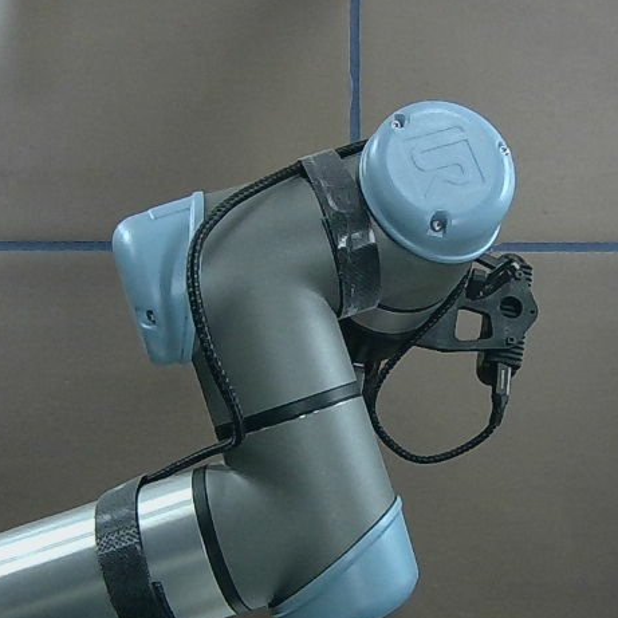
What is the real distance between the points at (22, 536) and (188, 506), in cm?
8.3
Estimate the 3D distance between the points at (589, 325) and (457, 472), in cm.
18.8
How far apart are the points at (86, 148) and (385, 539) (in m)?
0.645
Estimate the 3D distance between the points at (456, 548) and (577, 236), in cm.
32.5
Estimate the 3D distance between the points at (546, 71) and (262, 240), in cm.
63.4
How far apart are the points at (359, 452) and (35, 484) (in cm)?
47.4
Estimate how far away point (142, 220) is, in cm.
43.8
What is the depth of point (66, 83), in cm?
96.3
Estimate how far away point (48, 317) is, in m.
0.869
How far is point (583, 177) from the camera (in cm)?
93.0
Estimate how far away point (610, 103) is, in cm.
96.3
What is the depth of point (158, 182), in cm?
92.2
